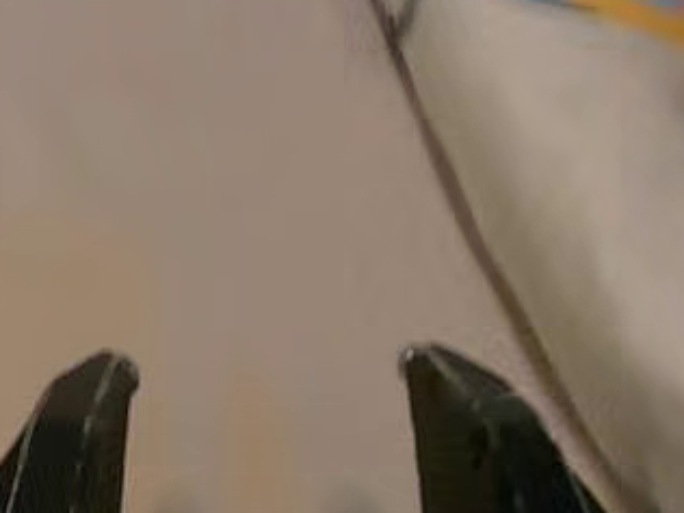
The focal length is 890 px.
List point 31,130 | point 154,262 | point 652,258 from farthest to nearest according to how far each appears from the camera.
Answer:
point 31,130 → point 154,262 → point 652,258

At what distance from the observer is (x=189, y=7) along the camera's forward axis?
0.353 m

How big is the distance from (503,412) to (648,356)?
13.5cm

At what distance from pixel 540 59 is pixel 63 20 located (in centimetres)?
18.9

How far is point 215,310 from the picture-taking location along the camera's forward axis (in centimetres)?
26.3

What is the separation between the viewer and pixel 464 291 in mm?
270

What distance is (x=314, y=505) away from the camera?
0.228 meters

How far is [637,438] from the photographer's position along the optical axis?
21.7 centimetres

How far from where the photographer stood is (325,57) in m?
0.332

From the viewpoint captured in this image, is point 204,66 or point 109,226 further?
point 204,66

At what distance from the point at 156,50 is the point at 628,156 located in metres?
0.177

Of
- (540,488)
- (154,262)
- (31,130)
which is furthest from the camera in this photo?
(31,130)

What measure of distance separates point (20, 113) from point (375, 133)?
12.8 centimetres

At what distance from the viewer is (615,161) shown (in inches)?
9.70

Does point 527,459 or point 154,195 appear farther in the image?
point 154,195

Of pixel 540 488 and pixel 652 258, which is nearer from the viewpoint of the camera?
pixel 540 488

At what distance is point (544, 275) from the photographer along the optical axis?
0.243 metres

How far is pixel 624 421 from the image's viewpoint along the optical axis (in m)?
0.220

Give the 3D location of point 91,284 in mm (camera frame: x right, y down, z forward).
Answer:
(-77, 9, 268)

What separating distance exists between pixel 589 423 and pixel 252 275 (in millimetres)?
103

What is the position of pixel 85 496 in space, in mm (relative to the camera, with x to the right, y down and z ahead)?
(-23, 21, 76)

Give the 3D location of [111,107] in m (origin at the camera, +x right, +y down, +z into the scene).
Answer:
(-0.083, -0.054, 0.317)
